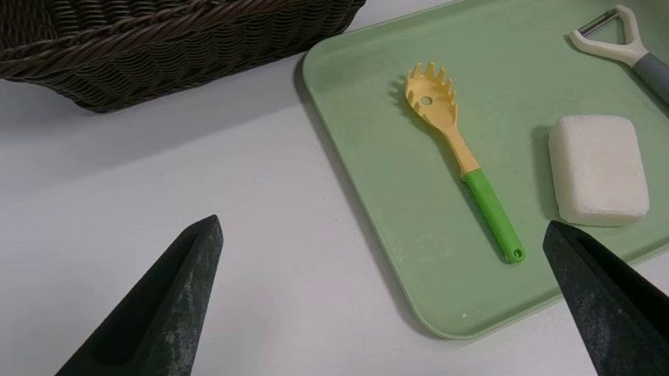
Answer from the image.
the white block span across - 64 millimetres.
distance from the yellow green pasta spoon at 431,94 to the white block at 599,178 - 142 millimetres.
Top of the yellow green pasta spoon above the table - 15 millimetres.
